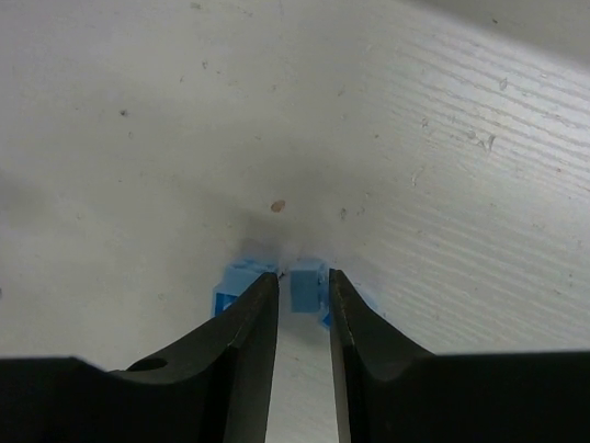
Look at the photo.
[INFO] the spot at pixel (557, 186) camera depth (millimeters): 144
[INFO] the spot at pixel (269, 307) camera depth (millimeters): 133
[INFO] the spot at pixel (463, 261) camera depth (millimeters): 154
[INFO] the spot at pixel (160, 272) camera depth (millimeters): 178
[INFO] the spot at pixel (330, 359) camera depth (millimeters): 169
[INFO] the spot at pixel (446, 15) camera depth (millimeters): 143
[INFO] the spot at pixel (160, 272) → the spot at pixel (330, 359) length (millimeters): 76
